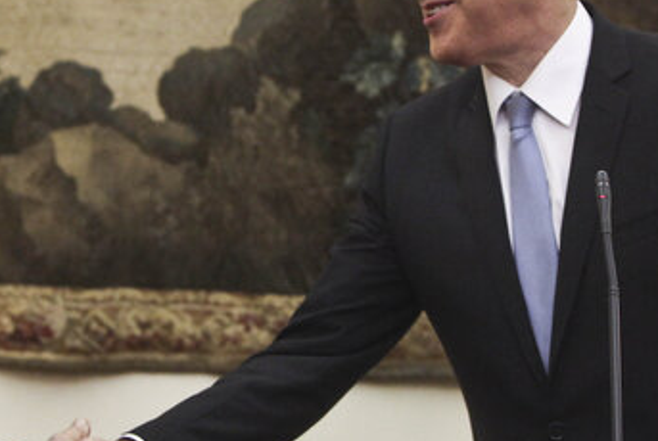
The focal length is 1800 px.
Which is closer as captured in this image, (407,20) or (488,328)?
(488,328)

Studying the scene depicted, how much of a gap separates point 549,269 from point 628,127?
0.26 metres

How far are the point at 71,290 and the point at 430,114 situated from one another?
5.53 ft

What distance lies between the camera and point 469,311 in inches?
118

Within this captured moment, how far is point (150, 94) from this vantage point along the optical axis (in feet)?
15.3

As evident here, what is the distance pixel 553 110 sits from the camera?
301 centimetres

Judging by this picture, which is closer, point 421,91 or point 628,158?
point 628,158

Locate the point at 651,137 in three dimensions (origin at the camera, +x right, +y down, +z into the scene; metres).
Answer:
(0.51, -0.13, 2.91)

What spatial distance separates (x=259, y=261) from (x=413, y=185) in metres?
1.56

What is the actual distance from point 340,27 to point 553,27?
5.36 ft

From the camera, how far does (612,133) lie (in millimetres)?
2927

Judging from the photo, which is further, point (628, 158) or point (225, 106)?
point (225, 106)

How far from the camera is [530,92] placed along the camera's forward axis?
3.05 m

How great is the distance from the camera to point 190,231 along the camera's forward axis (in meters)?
4.67

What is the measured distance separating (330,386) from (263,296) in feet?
4.35

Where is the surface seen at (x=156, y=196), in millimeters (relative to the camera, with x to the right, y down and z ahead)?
(-448, -63, 4667)

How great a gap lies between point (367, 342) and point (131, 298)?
4.65ft

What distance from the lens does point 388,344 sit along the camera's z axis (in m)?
3.39

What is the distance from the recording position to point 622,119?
9.63 ft

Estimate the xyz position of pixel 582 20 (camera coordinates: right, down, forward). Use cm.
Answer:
(43, -34, 312)

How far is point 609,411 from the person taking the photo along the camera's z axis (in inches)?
113
